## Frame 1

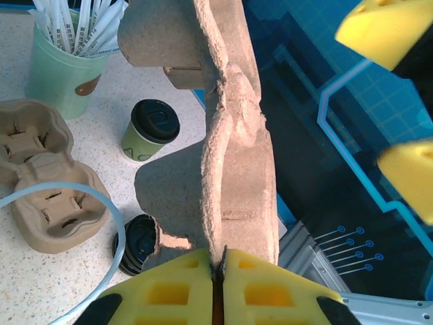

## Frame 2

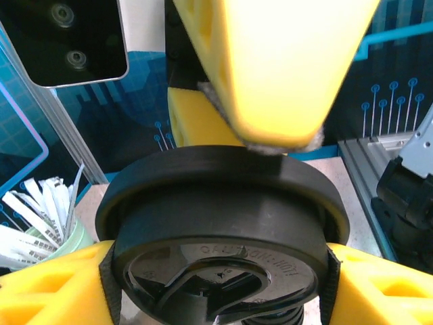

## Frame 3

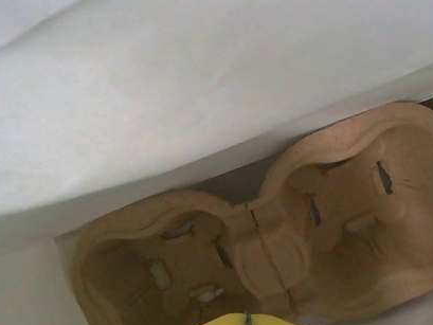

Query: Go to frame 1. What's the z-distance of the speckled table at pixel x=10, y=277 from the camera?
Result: 36.9 centimetres
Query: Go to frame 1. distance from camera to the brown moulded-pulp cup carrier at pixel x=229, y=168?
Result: 15.2 centimetres
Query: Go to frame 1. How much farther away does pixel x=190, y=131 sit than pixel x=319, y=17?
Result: 11.1 centimetres
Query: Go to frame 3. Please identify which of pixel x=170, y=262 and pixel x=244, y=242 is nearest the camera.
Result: pixel x=244, y=242
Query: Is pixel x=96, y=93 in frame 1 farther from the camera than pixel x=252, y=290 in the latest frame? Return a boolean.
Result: true
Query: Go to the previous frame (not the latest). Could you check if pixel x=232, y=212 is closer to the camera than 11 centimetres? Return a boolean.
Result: true
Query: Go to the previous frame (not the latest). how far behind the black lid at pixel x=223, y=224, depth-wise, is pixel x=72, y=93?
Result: 64.4 centimetres
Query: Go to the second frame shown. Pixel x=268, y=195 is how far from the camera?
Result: 6.6 centimetres
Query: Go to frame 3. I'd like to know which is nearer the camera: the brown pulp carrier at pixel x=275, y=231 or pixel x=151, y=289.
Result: the brown pulp carrier at pixel x=275, y=231
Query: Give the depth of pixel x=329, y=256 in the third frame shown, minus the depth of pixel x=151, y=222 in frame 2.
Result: 17.0 centimetres
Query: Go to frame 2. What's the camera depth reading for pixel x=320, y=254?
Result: 7.0 centimetres
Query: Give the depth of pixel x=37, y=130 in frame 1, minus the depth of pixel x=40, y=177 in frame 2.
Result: -25.7 centimetres
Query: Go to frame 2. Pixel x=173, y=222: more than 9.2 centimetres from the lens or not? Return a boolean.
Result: false
